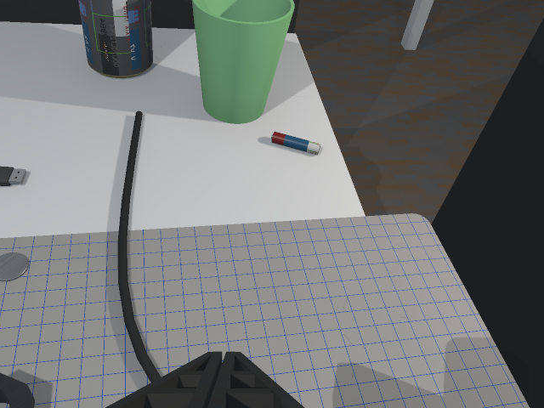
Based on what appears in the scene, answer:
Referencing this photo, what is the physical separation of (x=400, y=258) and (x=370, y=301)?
0.050m

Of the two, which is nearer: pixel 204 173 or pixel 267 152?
pixel 204 173

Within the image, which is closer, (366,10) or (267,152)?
(267,152)

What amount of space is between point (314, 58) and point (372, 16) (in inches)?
20.25

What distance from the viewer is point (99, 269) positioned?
13.38 inches

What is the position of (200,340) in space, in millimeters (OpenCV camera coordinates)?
(-45, 86, 314)

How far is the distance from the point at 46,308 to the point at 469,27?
239.6 centimetres

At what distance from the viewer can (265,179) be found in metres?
0.425

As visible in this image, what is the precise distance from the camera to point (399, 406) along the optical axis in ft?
0.989

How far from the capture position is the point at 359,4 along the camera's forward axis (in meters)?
2.311

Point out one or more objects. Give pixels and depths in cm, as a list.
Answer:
- battery (295,143): 45.1 cm
- coin (9,267): 32.9 cm
- can (117,36): 46.4 cm
- plug (5,176): 37.8 cm
- cup (239,53): 41.0 cm

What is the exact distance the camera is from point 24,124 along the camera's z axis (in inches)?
17.07

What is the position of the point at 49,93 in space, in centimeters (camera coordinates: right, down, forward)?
(-21.0, -10.4, 46.8)

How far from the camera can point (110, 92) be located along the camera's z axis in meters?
0.482

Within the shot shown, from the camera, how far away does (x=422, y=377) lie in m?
0.317

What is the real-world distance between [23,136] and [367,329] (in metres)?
0.323

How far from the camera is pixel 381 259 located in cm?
38.0
